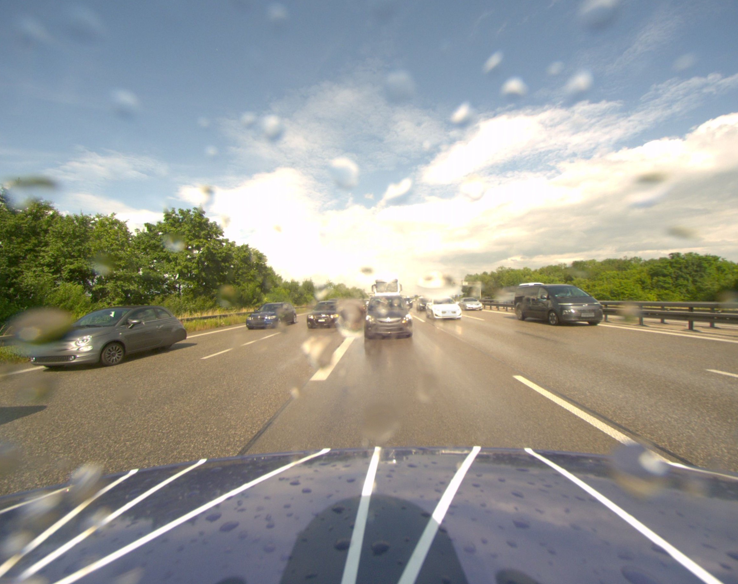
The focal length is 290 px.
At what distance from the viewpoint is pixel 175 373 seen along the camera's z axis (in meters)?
6.97

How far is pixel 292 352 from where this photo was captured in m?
9.34

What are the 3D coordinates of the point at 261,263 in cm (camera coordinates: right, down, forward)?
(-1481, -386, 4111)

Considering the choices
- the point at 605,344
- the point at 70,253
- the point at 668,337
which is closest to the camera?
the point at 605,344

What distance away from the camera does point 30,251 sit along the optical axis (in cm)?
1703

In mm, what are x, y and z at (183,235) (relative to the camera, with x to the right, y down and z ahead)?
(-14149, -4319, 23093)

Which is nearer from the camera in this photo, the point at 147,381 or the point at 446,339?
the point at 147,381

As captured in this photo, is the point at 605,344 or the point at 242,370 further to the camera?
the point at 605,344

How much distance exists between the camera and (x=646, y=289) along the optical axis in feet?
198

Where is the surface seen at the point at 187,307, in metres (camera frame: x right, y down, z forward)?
(-12.57, 1.07, 20.76)

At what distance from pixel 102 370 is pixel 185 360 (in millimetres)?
1743

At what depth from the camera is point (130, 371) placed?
7.46 metres

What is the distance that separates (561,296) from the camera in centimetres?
1469

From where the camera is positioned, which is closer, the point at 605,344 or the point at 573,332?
the point at 605,344

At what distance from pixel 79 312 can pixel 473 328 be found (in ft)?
58.6

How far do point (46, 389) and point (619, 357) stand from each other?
42.0 ft

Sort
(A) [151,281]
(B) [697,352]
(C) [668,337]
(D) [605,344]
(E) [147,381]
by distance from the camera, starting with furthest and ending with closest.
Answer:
1. (A) [151,281]
2. (C) [668,337]
3. (D) [605,344]
4. (B) [697,352]
5. (E) [147,381]

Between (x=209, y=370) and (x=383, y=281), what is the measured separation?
22475mm

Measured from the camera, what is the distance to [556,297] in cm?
1481

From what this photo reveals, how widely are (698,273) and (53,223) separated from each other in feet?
301

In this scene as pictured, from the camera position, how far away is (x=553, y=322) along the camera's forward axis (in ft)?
42.5

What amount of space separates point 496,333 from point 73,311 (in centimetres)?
1906

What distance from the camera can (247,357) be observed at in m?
8.63
